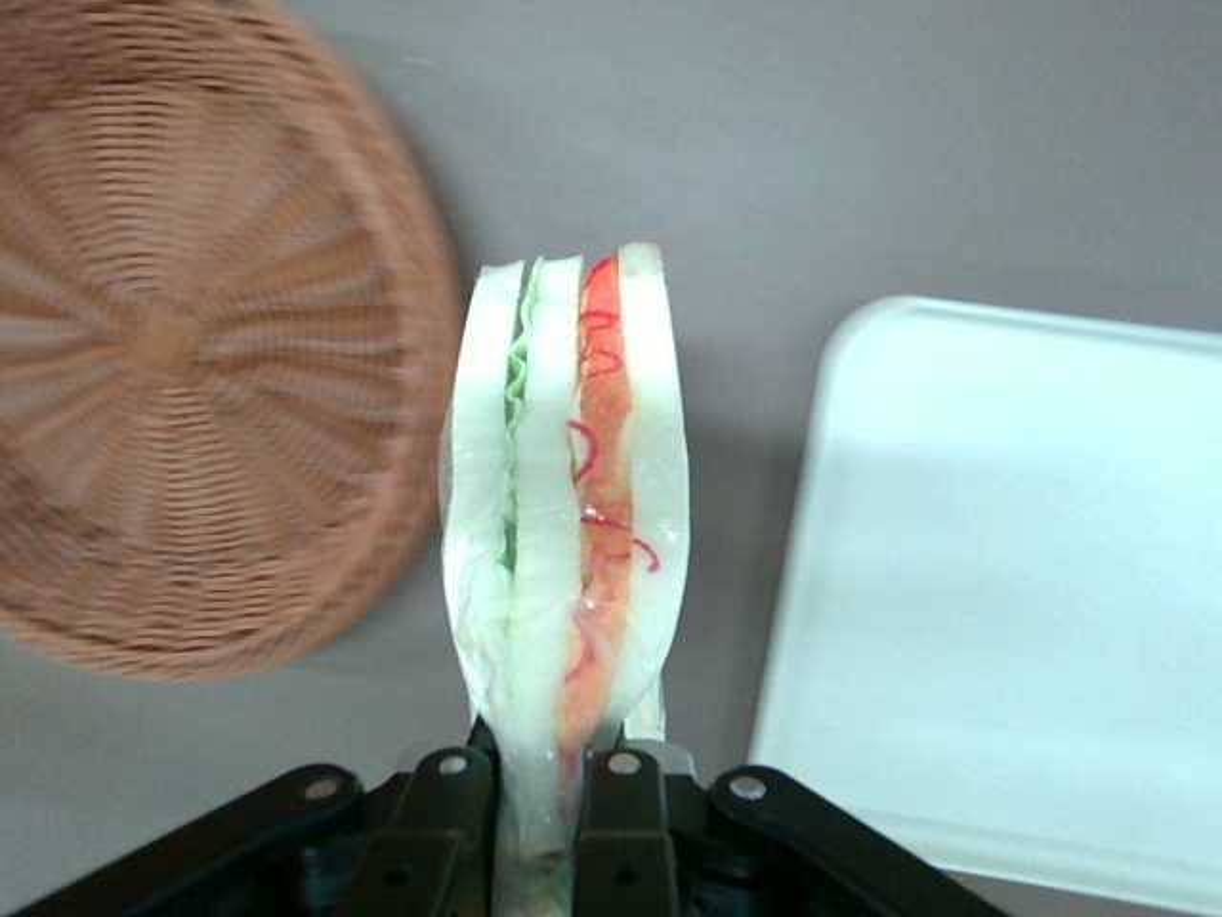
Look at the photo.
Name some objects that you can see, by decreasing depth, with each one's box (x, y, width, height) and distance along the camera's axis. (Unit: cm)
- white plastic tray: [752, 298, 470, 617]; 34.2 cm
- brown wicker basket: [0, 0, 460, 678]; 32.6 cm

